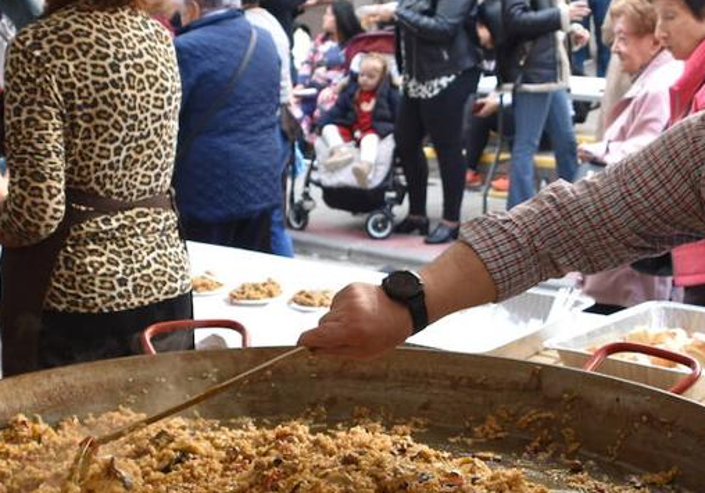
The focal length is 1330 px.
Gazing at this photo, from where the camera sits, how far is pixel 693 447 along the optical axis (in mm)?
2055

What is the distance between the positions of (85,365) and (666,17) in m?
2.83

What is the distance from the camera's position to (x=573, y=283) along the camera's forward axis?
4743 mm

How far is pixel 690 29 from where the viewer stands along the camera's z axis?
446 centimetres

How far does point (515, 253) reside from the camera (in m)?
2.18

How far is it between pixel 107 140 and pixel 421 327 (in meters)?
1.21

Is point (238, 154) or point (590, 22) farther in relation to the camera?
point (590, 22)

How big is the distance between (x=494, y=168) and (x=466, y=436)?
6640 mm

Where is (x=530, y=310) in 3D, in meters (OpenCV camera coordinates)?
(0.50, 0.18, 3.83)

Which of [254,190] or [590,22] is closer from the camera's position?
[254,190]

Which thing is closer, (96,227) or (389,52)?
(96,227)

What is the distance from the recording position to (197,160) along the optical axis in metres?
5.07

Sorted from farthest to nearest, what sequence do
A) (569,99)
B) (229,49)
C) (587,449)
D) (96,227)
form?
(569,99), (229,49), (96,227), (587,449)

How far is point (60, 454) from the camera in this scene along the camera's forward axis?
1.99m

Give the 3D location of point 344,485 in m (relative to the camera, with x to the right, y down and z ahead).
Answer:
(-0.01, 0.33, 1.87)

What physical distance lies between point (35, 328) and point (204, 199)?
6.69 ft

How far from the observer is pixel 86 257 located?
3114mm

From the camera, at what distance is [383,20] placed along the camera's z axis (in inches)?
375

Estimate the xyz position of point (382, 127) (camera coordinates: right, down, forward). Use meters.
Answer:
(0.19, -0.80, 9.04)

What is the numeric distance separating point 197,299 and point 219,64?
124cm

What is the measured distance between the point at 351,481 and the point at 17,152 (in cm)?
145

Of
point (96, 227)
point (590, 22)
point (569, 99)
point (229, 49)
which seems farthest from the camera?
point (590, 22)

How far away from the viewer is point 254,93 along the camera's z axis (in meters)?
5.06
